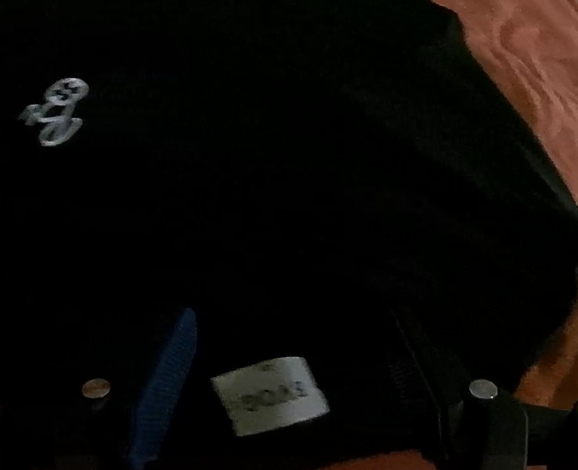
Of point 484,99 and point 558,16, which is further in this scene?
point 558,16

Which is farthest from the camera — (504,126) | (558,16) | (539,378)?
(558,16)

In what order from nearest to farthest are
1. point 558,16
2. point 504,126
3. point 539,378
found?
point 539,378, point 504,126, point 558,16

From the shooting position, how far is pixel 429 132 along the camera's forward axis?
23.7cm

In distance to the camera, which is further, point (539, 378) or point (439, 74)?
point (439, 74)

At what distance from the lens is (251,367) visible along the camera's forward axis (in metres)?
0.156

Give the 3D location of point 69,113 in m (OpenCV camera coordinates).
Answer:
(-0.122, -0.065, 0.190)

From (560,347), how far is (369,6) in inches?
11.73

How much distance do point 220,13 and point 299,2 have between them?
0.067 meters

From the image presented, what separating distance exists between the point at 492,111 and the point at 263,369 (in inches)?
9.74

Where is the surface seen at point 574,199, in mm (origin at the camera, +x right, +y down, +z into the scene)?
(214, -22, 243)

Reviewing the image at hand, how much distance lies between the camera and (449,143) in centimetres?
23.6

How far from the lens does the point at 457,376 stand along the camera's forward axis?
80 mm

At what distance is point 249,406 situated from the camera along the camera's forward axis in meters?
0.149

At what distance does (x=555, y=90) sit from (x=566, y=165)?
0.122 metres

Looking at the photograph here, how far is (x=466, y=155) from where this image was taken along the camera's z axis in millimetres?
235

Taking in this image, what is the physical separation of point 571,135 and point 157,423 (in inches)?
15.60

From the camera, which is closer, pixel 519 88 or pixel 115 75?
pixel 115 75

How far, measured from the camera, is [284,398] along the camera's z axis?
15.2 centimetres

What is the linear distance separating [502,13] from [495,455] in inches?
20.38

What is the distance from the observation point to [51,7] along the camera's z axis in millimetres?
233

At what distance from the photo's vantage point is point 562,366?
187 mm

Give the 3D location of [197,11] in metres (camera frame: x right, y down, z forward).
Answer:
(-0.068, -0.161, 0.252)
